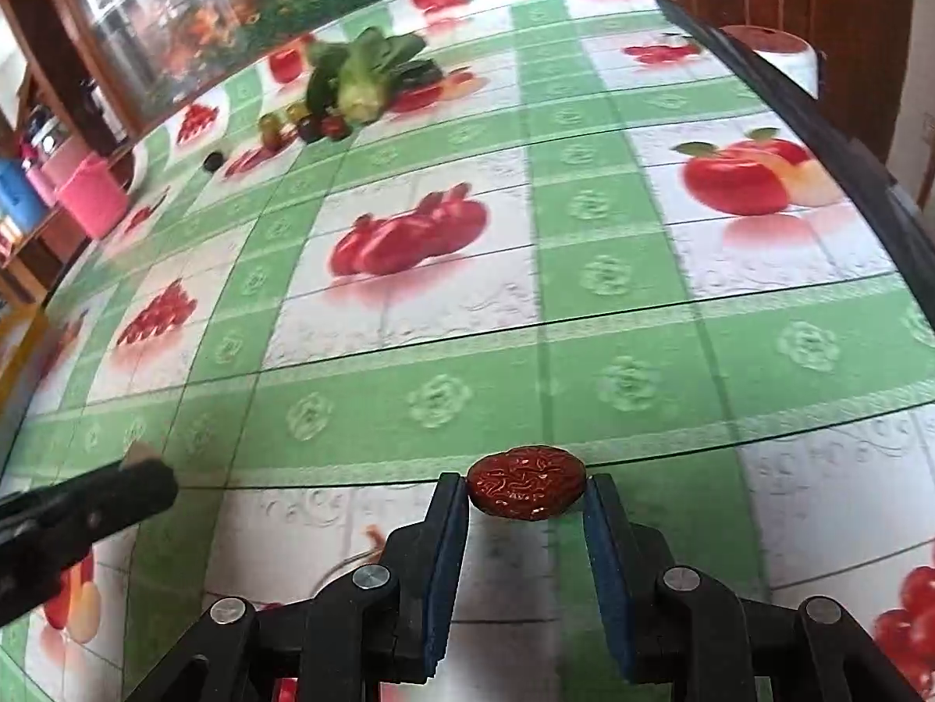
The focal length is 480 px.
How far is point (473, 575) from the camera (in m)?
0.130
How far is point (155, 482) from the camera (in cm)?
12.4
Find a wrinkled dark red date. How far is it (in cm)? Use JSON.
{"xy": [525, 484], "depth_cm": 11.5}
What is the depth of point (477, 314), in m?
0.189
